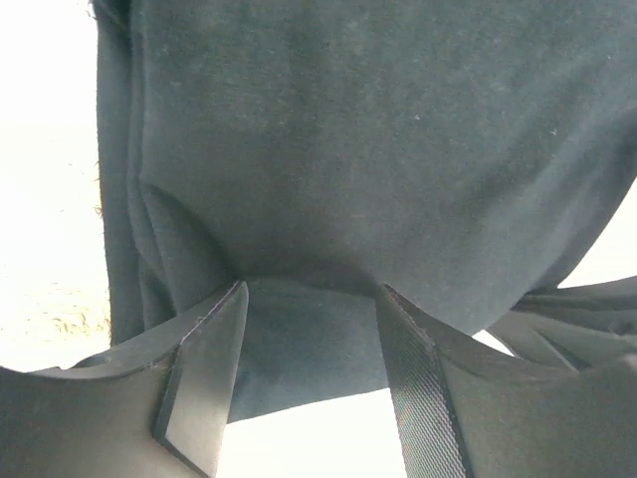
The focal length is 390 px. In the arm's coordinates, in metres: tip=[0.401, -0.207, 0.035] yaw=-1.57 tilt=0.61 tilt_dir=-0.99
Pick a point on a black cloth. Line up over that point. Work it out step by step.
Black cloth: at (317, 151)
Spot straight below the gripper: (301, 283)
Error right in the picture ~ 0.004 m
Error up in the picture ~ 0.054 m
Picture right, in the arm's axes = (cos(yaw), sin(yaw)) = (cos(-1.57), sin(-1.57)) = (0.001, -1.000)
Picture up, in the arm's axes = (-sin(yaw), cos(yaw)) = (1.000, 0.001)
Move = error right * picture right + error up * picture up = 0.004 * (0.001, -1.000) + 0.054 * (1.000, 0.001) = (0.054, -0.004) m
Target = tip + move = (0.401, -0.207) + (0.054, -0.004) = (0.455, -0.211) m
Length of the move = sqrt(0.054**2 + (-0.004)**2) = 0.054 m
Lined up already (within 0.02 m)? 0.054 >= 0.02, so no
